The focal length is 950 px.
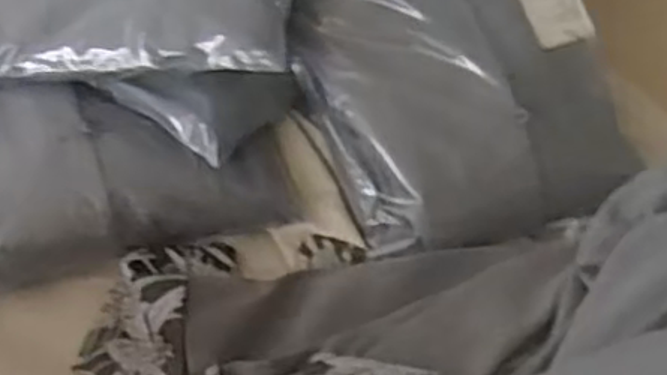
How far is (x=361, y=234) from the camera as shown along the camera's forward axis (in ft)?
2.569

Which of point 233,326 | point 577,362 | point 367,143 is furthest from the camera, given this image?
point 367,143

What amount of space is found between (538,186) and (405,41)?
0.522ft

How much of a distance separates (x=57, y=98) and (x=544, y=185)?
41.5cm

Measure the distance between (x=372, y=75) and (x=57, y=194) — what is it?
273 mm

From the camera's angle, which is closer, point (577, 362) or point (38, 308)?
point (577, 362)

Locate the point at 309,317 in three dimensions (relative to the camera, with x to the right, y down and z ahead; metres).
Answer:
(-0.019, 0.097, 0.715)

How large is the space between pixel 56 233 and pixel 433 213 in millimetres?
302

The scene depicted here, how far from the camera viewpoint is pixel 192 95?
77.5 cm

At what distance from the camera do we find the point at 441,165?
30.48 inches

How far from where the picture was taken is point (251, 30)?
0.734 meters

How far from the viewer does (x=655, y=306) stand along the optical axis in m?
0.633

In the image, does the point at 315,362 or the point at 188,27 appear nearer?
the point at 315,362

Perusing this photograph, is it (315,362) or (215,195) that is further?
(215,195)

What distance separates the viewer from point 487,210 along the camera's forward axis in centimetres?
78.2

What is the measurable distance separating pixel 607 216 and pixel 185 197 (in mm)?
317

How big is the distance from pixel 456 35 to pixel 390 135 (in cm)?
10.0

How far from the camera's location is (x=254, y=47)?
732 millimetres

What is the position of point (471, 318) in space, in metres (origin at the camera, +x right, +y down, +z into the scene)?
(0.095, 0.091, 0.680)

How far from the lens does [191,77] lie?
2.527ft

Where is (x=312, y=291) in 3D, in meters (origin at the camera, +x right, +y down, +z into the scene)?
(-0.017, 0.080, 0.735)

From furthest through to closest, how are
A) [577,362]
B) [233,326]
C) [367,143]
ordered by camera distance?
1. [367,143]
2. [233,326]
3. [577,362]

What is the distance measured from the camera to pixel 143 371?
708mm
